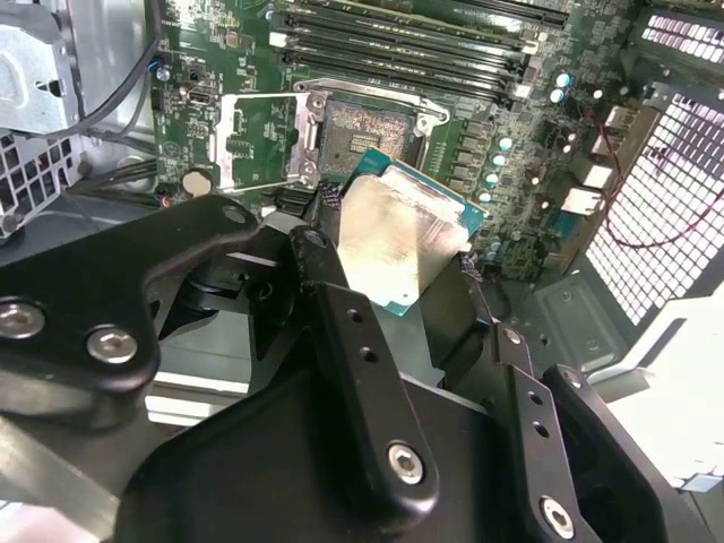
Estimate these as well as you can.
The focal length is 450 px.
the spot at (337,359)/the cpu cover at (259,141) closer to camera: the spot at (337,359)
line length the spot at (540,431) to the cpu cover at (259,141): 272 mm
the spot at (653,199) depth: 252 mm
the spot at (303,74) depth value: 280 mm
the spot at (88,188) or the spot at (540,431) in front: the spot at (540,431)
sensor-to-spot at (454,525) distance: 64 mm
distance between the spot at (420,270) and the spot at (454,525): 93 mm
